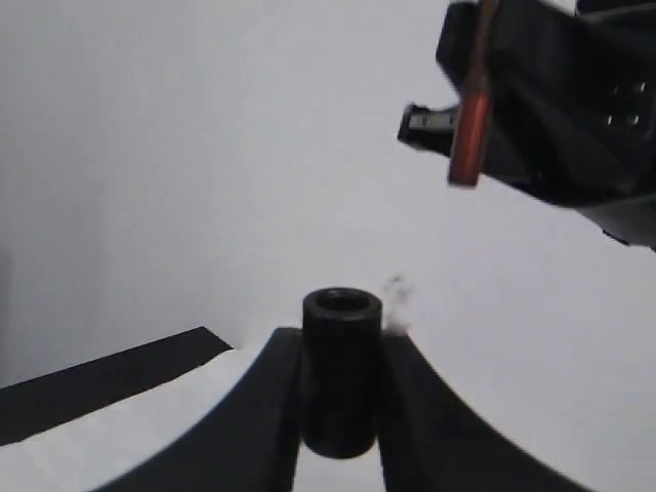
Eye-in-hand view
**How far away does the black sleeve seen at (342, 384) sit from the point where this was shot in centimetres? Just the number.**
10.4

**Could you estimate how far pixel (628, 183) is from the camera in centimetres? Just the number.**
16.3

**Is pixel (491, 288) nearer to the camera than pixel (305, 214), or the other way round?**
pixel (491, 288)

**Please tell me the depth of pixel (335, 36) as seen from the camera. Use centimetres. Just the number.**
63.6

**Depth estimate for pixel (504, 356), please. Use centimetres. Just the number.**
59.2

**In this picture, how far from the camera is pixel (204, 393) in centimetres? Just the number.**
68.2

